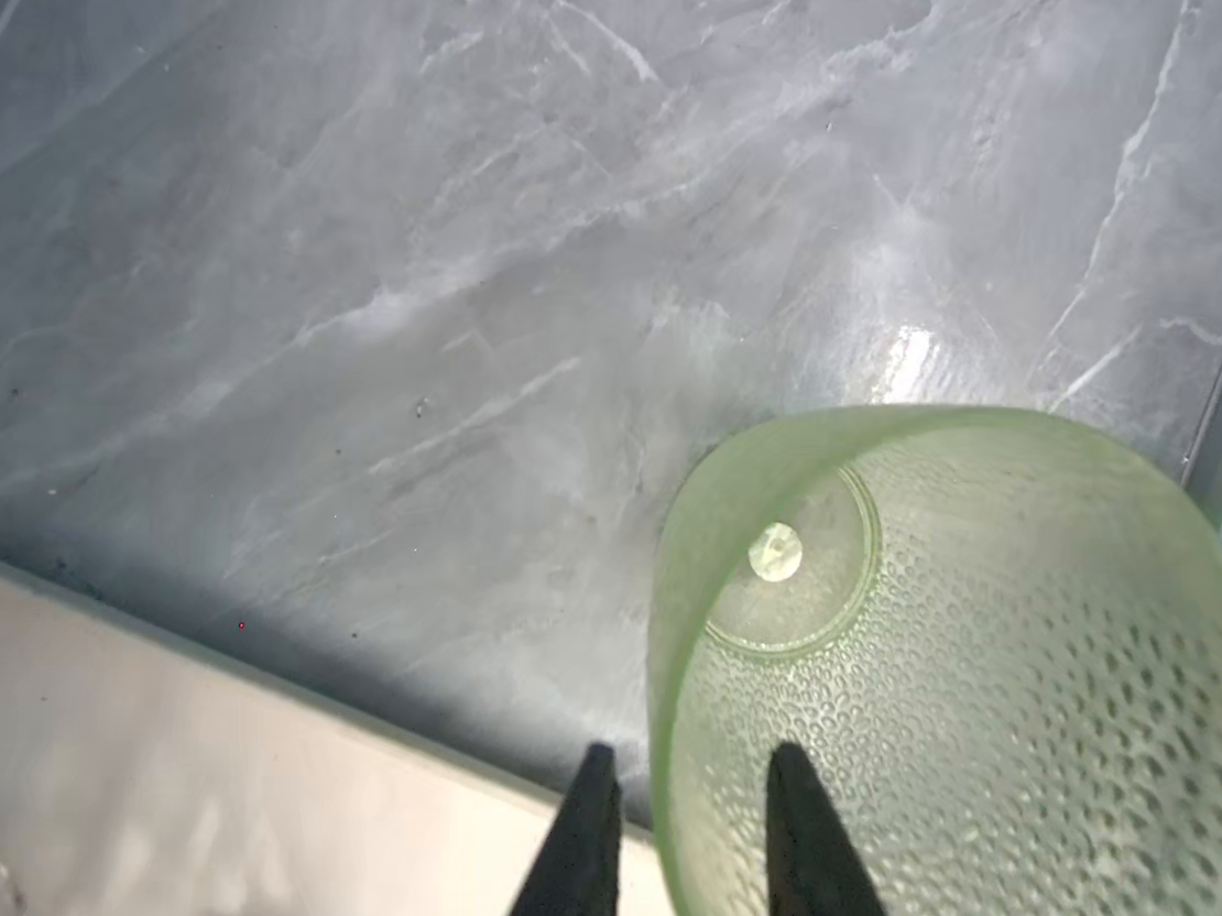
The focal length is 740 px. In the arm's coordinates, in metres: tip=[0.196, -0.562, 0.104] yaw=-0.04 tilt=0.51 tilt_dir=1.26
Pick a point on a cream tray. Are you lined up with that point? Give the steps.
Cream tray: pixel (8, 691)
Where the gripper would land: (690, 794)
Offset right in the image ≈ -0.131 m
Offset up in the image ≈ -0.011 m, after correcting for the viewing angle (in raw pixels, the point is above the landing spot)
Image right, in the arm's axes = (cos(yaw), sin(yaw)) = (cos(-0.04), sin(-0.04)) = (0.999, -0.040)
Image up, in the arm's axes = (-sin(yaw), cos(yaw)) = (0.040, 0.999)
Move = offset right * image right + offset up * image up = -0.131 * (0.999, -0.040) + (-0.011) * (0.040, 0.999) = (-0.131, -0.006) m
Goal = tip + move = (0.196, -0.562) + (-0.131, -0.006) = (0.065, -0.568) m
Distance to move = sqrt((-0.131)^2 + (-0.006)^2) = 0.131 m
Lined up (within 0.02 m)? 0.131 >= 0.02, so no
